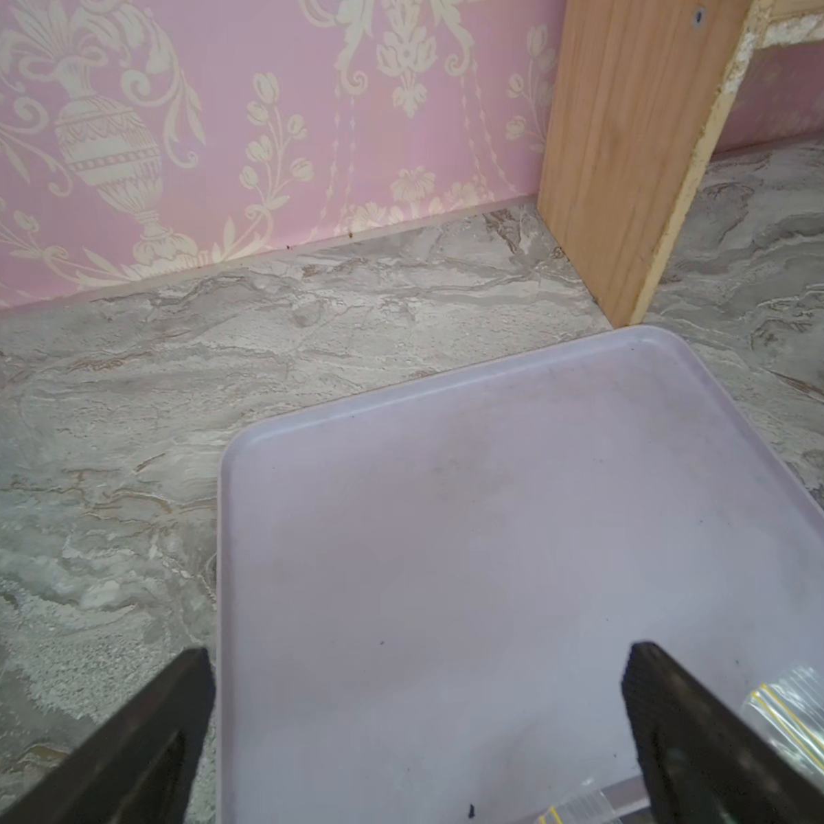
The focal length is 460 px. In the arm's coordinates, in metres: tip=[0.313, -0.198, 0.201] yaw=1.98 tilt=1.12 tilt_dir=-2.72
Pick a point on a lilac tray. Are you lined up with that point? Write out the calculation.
Lilac tray: at (487, 522)
Spot straight below the gripper: (428, 737)
Offset right in the picture ~ 0.041 m
Offset up in the picture ~ 0.112 m
Picture right, in the arm's axes = (cos(yaw), sin(yaw)) = (cos(1.98), sin(1.98)) = (-0.398, 0.917)
Picture up, in the arm's axes = (-sin(yaw), cos(yaw)) = (-0.917, -0.398)
Move = offset right * picture right + offset up * picture up = 0.041 * (-0.398, 0.917) + 0.112 * (-0.917, -0.398) = (-0.119, -0.007) m
Goal = tip + move = (0.313, -0.198) + (-0.119, -0.007) = (0.194, -0.205) m
Distance to move = sqrt((-0.119)**2 + (-0.007)**2) = 0.119 m
Lined up (within 0.02 m)? 0.119 >= 0.02, so no
